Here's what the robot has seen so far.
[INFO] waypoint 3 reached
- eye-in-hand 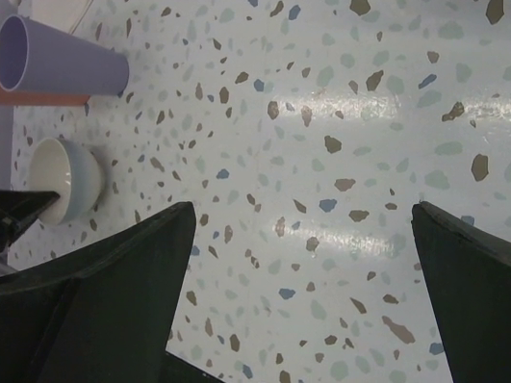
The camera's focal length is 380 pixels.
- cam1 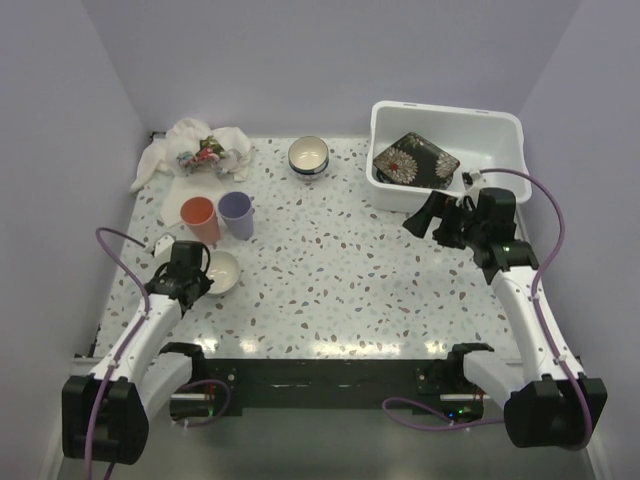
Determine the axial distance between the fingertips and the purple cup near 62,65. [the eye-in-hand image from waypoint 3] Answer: 28.0 cm
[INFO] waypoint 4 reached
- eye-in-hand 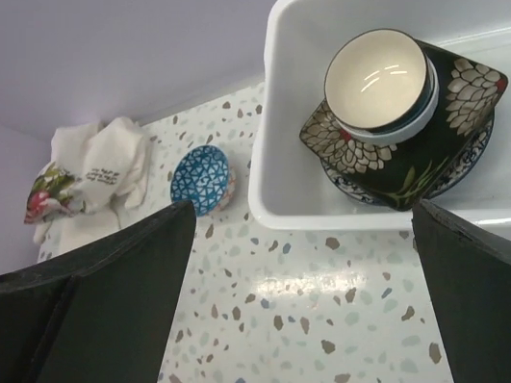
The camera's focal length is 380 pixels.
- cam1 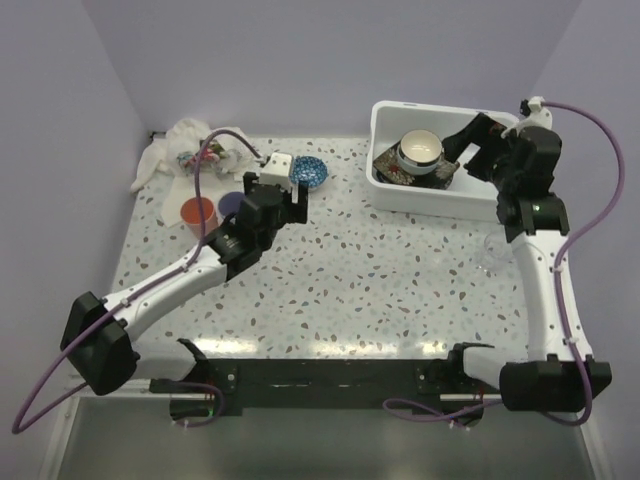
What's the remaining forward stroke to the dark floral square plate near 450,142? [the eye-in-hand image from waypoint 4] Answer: 20.0 cm
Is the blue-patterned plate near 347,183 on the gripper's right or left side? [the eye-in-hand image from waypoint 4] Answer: right
